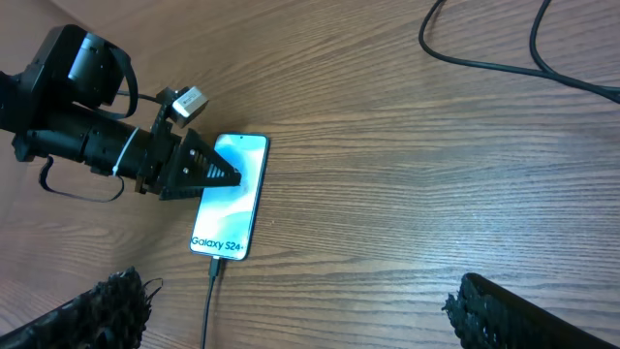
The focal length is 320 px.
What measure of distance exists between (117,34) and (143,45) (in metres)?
0.168

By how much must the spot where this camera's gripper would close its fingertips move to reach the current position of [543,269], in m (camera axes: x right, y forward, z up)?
(0.179, 0.140, -0.038)

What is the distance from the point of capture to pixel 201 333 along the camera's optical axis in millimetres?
367

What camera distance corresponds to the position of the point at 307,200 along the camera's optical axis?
35.6 centimetres

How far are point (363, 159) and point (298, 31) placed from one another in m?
0.239

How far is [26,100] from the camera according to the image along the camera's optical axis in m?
0.279

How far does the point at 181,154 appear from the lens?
13.03 inches

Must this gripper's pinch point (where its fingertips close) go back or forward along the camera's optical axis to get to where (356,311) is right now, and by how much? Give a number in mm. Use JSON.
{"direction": "forward", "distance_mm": 196}

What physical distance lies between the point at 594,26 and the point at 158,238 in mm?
551

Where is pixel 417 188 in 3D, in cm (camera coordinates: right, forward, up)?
(10.5, 30.1, -1.5)

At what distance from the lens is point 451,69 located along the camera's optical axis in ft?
1.060

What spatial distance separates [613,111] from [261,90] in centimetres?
37.9

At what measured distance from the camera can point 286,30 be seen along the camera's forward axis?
473 millimetres

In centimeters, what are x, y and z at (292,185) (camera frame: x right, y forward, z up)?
(-1.8, 37.3, -1.5)

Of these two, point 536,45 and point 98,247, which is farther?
point 98,247

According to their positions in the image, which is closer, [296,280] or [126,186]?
[296,280]

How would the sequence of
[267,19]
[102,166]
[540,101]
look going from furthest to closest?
1. [267,19]
2. [102,166]
3. [540,101]

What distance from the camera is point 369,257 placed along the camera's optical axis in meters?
0.302

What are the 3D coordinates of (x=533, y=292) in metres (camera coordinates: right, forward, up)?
(0.170, 0.233, -0.089)

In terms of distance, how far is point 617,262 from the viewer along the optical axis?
0.217 m

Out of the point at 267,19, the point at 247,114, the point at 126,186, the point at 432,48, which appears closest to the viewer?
the point at 432,48

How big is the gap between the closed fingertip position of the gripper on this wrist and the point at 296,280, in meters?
0.248

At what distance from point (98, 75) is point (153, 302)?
295 millimetres

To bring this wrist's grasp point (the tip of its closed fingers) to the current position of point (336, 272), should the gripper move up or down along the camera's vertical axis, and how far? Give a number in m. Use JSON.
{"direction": "down", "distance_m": 0.064}

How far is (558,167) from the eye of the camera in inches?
9.89

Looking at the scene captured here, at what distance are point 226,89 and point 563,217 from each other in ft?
1.468
